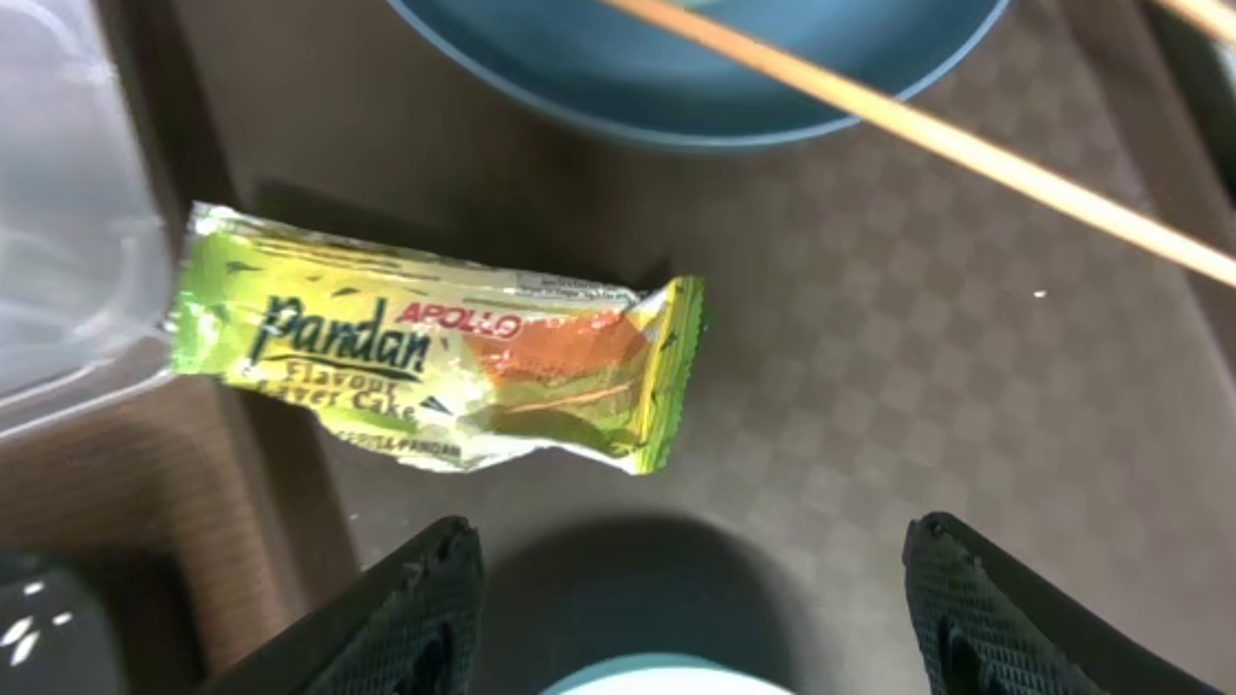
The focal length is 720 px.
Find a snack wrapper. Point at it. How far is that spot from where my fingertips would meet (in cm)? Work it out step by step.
Where the fingertips would meet: at (681, 553), depth ≈ 9.5 cm
Snack wrapper: at (460, 363), depth ≈ 19.8 cm
Forward = object depth − fingertip depth = 19.8 − 9.5 = 10.3 cm
Right of the fingertips ≈ -6.2 cm
Down from the fingertips ≈ -1.6 cm
Straight-line distance = √(forward² + right² + down²) = √(10.3² + (-6.2)² + (-1.6)²) = 12.1 cm
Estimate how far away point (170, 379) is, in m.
0.191
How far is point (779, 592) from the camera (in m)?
0.206
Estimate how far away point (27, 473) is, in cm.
18.3
